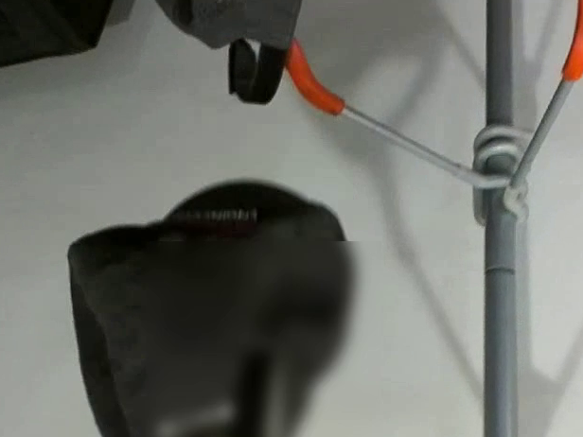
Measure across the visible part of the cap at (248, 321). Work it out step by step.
Real size ≈ 13.0 cm
Endpoints: (74, 324), (348, 320)
Size in pixels = √((348 - 74)² + (324 - 320)²) = 274 px
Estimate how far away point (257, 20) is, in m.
0.47
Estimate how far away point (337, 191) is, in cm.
92.1
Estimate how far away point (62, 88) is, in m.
1.24
